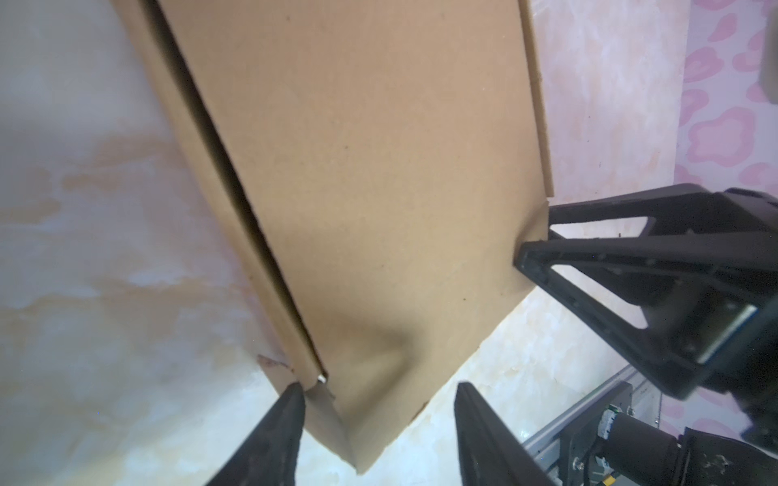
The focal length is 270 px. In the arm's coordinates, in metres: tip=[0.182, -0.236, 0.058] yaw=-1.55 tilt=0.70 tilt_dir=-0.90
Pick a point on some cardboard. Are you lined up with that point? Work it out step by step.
Cardboard: pixel (352, 115)
Going straight down, the gripper lands at: (376, 399)
Offset right in the image ≈ -0.009 m
Offset up in the image ≈ 0.087 m
Image right, in the arm's axes = (cos(yaw), sin(yaw)) = (cos(-1.55), sin(-1.55)) = (0.021, -1.000)
Image up, in the arm's axes = (-sin(yaw), cos(yaw)) = (1.000, 0.021)
Move = offset right × image right + offset up × image up = -0.009 × (0.021, -1.000) + 0.087 × (1.000, 0.021) = (0.087, 0.011) m
New position = tip + move = (0.182, -0.236) + (0.087, 0.011) = (0.269, -0.225) m
Length of the move = √(0.087² + 0.011²) = 0.088 m
Lined up (within 0.02 m)? 0.088 ≥ 0.02, so no
